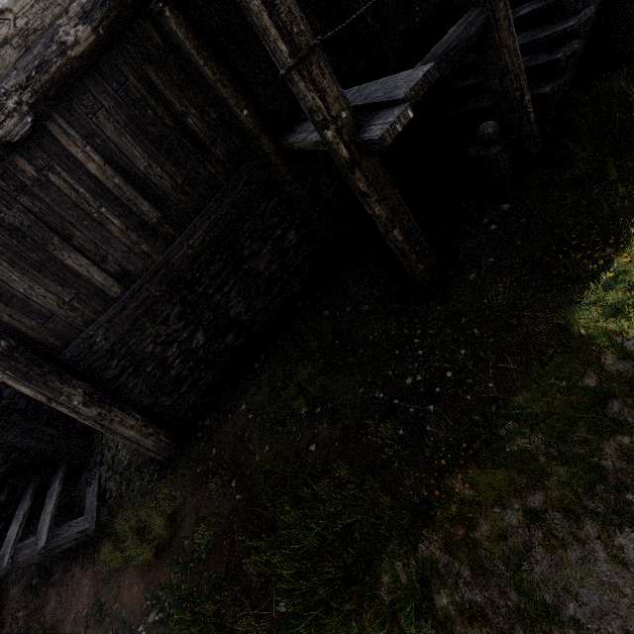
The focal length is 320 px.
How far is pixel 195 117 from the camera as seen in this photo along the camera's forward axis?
182 inches

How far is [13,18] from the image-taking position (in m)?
3.59

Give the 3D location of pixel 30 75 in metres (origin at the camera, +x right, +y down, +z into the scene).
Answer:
(-3.36, -2.83, 3.72)

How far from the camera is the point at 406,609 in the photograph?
8.79 ft

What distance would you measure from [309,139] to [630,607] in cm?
516

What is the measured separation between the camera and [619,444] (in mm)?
2406

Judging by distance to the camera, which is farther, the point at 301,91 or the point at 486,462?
the point at 301,91

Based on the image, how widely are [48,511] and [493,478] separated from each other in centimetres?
819

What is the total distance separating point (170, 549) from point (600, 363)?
6093 millimetres

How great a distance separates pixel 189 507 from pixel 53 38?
6580 mm

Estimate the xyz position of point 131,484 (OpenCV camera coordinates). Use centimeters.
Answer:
(-369, 333, 629)

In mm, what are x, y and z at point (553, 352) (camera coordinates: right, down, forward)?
(2338, 348, 3137)

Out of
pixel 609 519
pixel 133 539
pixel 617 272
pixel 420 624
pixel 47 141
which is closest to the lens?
pixel 609 519

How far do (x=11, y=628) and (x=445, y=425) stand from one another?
29.9 ft

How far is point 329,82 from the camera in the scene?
3.11 m

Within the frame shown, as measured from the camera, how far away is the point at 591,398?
8.84 feet

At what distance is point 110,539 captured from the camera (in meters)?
5.53

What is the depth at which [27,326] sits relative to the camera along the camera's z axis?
4.61 metres

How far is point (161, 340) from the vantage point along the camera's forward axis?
5.44 metres

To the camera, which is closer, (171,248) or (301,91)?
(301,91)

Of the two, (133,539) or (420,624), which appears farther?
(133,539)

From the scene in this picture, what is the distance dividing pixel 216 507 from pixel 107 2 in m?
6.78

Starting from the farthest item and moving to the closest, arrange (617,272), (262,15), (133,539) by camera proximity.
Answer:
(133,539)
(617,272)
(262,15)
